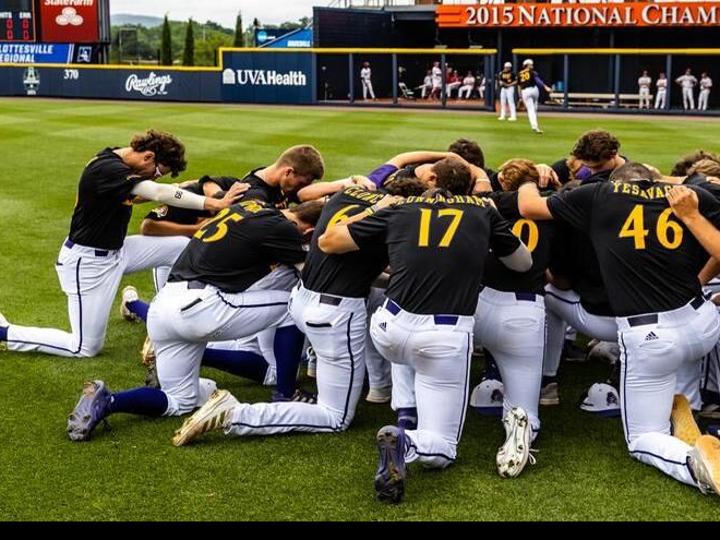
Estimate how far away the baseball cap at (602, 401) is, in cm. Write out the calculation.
Opposite edges: (579, 405), (620, 405)
True size ≈ 24.5 cm
Size in pixels = 620 - 579 = 41 px
Focal length ≈ 1020 px
Depth = focal length * true size / size in pixels = 1020 * 24.5 / 41 = 609.5 cm
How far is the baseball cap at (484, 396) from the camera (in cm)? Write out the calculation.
Opposite edges: (486, 378), (486, 414)
True size ≈ 21.8 cm
Size in pixels = 414 - 378 = 36 px
Depth = focal length * true size / size in pixels = 1020 * 21.8 / 36 = 617.7 cm
